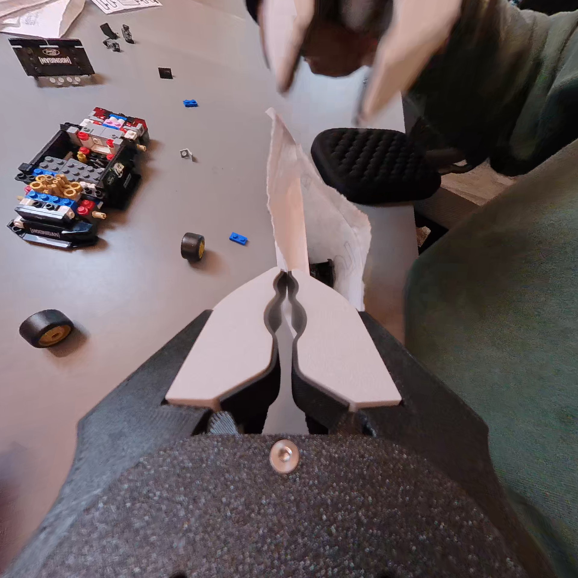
- How far off is the partly stripped lego car at (81, 178) from whoever took this picture?
- Approximately 8.2 in.
- how far past the white paper bag at (283, 200) is the black plaque at (51, 57), depth-wise
- Approximately 5.0 in.
- What's the camera depth reading for the black chair seat at (375, 166)?
- Approximately 12.4 in.
- If you stretched a string from the black chair seat at (375, 166) straight to the grey table at (219, 78), how long would it be?
- Approximately 10.6 in.
- what is distance between the white paper bag at (283, 200) and the black plaque at (51, 57)
- Approximately 14.0 in.
- In this picture, how far from the camera is the grey table at (219, 78)?
- Approximately 14.2 in.
- checking depth order, point (235, 415) or point (410, 336) nearer the camera?
- Point (235, 415).
- What distance is point (453, 548) from the camera at?
- Approximately 1.5 in.
